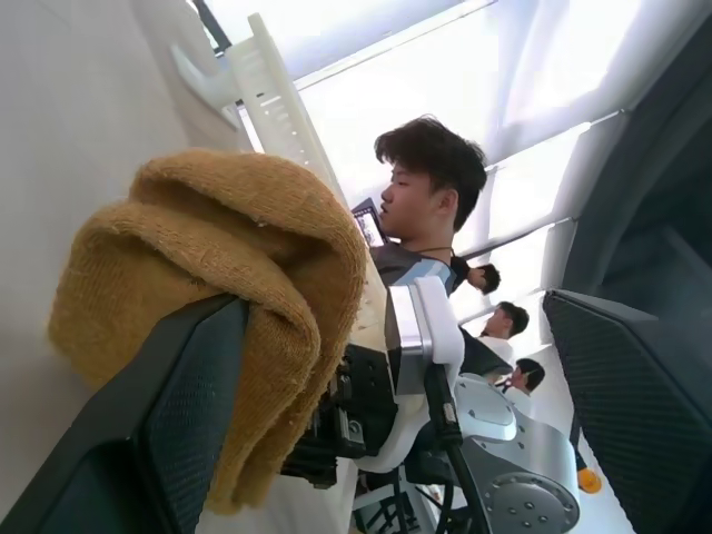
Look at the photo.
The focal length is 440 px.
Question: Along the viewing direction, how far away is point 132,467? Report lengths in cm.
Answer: 5.7 cm

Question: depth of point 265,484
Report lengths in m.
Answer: 0.138 m

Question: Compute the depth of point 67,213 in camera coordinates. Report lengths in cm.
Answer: 18.5 cm

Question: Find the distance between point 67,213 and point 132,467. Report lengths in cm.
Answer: 16.6 cm

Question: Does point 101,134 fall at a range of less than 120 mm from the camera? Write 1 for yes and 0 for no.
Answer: 0

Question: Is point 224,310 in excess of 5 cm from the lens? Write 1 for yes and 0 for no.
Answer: 1

